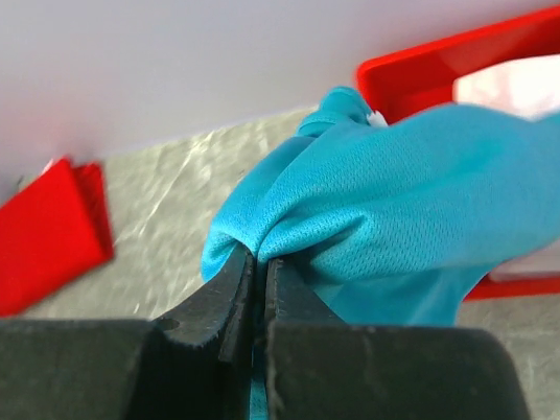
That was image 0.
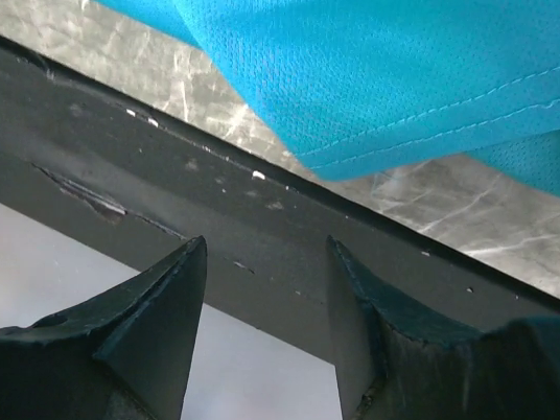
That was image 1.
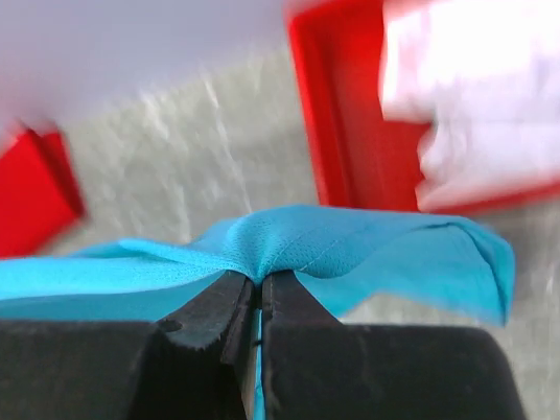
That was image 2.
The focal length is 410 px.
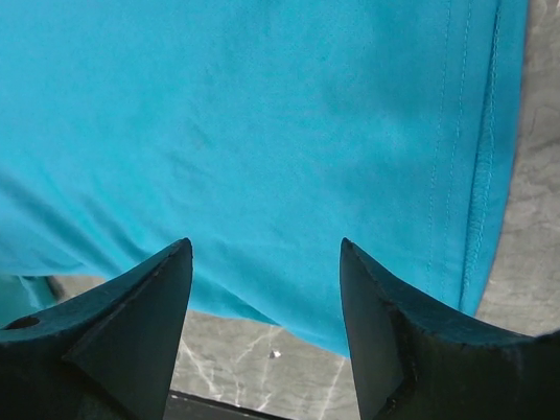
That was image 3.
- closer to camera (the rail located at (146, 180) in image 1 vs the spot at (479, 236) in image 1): the spot at (479, 236) in image 1
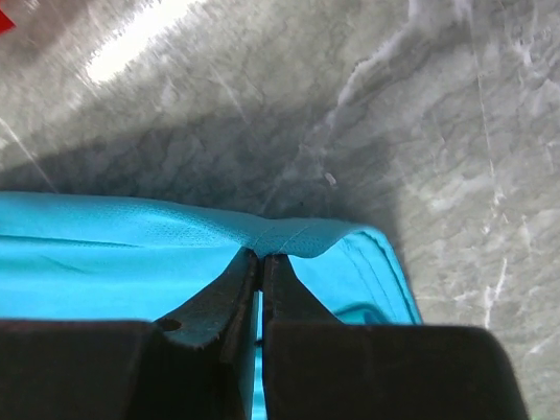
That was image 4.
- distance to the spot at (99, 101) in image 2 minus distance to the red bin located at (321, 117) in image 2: 8.0 inches
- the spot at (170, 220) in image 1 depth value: 8.6 inches
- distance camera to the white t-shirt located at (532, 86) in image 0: 17.0 inches
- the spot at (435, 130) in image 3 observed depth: 7.3 inches
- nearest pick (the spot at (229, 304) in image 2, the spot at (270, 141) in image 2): the spot at (229, 304) in image 2
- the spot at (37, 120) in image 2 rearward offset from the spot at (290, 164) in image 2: 6.7 inches
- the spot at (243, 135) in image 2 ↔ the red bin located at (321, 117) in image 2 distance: 5.9 inches
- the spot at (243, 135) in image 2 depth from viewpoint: 24.1 inches
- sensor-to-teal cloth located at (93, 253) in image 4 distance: 8.3 inches
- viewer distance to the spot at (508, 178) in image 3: 7.2 inches
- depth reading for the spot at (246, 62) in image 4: 6.5 inches
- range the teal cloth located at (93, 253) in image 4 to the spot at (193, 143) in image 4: 3.1 inches
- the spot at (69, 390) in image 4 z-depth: 1.2 inches
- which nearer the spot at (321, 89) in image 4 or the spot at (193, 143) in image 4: the spot at (321, 89) in image 4
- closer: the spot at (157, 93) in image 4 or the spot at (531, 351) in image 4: the spot at (157, 93) in image 4
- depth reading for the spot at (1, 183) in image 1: 9.8 inches
